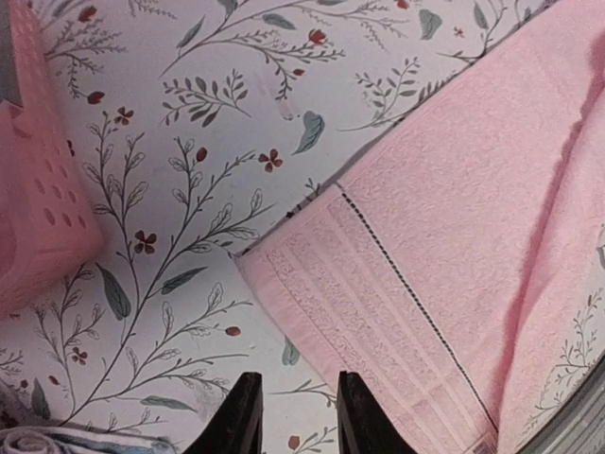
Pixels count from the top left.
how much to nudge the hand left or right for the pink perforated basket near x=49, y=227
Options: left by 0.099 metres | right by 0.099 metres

left by 0.099 metres

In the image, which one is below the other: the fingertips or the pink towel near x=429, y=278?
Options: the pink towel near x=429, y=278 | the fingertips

the fingertips

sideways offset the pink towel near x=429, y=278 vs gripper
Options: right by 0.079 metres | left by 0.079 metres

right by 0.079 metres

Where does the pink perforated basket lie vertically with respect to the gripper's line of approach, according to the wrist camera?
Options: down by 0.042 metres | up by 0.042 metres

up by 0.042 metres

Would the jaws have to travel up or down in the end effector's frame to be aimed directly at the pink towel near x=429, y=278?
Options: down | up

down

